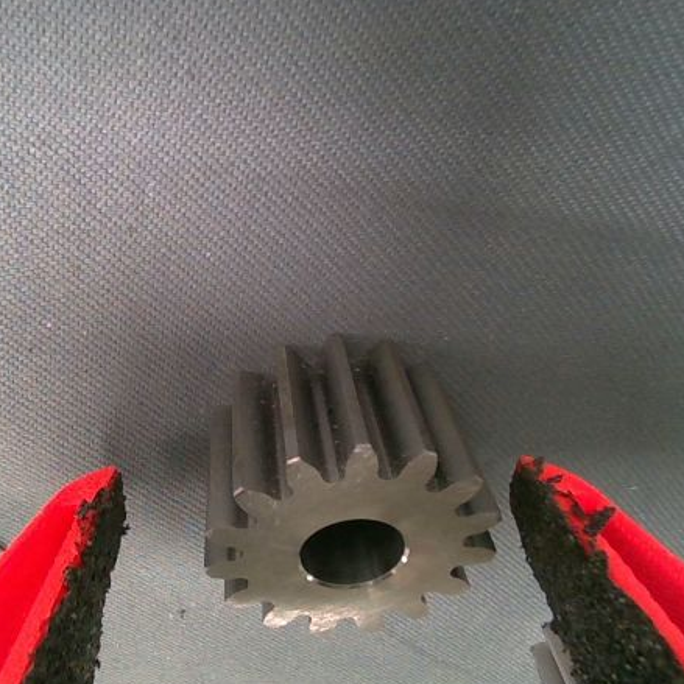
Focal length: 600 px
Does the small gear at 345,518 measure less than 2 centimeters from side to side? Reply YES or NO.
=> NO.
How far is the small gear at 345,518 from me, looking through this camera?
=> ~0.079 meters.
